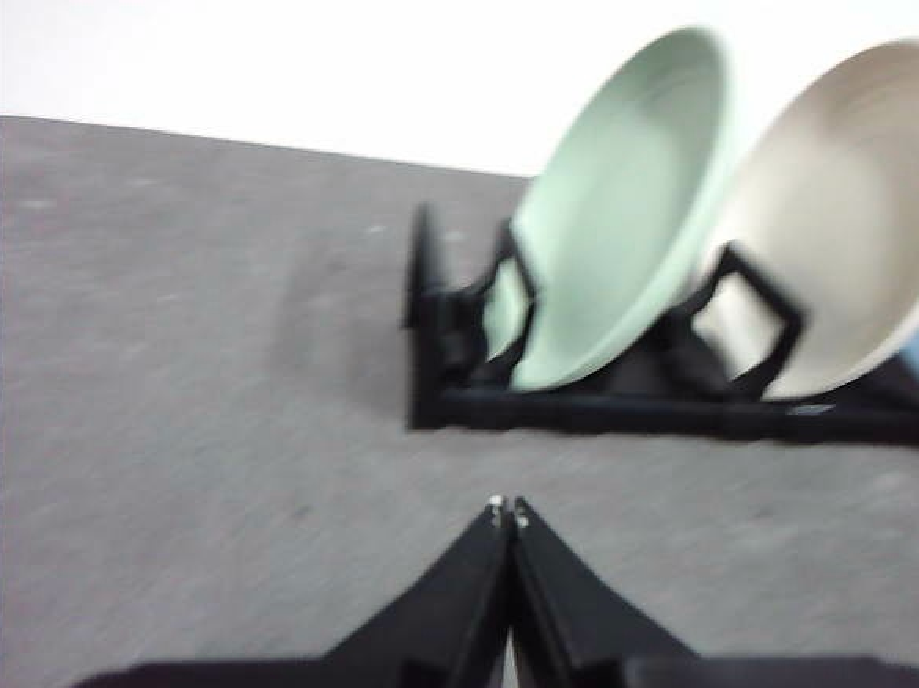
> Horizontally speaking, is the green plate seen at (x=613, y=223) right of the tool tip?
yes
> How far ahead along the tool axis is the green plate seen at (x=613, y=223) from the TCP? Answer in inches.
11.5
